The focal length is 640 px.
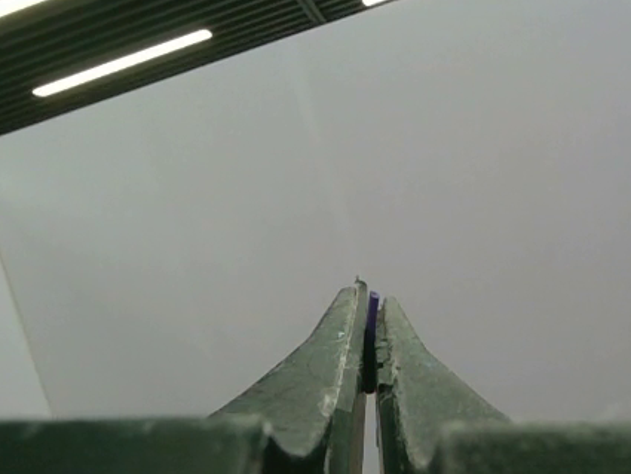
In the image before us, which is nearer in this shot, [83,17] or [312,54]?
[312,54]

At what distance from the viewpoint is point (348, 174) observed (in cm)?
69.8

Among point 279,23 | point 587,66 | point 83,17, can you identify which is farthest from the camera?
point 279,23

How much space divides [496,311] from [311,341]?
1.982ft

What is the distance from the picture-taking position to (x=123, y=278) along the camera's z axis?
2.447 feet

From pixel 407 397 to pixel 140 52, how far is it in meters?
4.04

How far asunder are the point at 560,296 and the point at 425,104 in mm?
250

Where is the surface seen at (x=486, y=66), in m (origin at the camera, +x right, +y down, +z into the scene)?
(0.182, -0.182, 0.666)

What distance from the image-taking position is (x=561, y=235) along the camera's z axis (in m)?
0.66

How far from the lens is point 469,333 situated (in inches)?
26.83

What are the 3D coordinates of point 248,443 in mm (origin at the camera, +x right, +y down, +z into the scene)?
(-3, 11, 34)

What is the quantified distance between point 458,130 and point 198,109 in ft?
0.94

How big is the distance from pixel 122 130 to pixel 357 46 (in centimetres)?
27.8

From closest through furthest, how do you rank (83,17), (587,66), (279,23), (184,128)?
(587,66), (184,128), (83,17), (279,23)

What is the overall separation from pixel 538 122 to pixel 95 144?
0.49 m

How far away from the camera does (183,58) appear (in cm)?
390.4

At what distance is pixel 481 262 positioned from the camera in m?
0.68

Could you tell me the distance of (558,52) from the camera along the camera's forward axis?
651 mm

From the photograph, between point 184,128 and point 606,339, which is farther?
point 184,128

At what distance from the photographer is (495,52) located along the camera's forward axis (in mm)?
663

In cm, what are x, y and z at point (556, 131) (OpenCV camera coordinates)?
(25.5, -11.2, 65.5)

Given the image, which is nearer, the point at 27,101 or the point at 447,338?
the point at 447,338

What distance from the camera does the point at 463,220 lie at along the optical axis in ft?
2.22
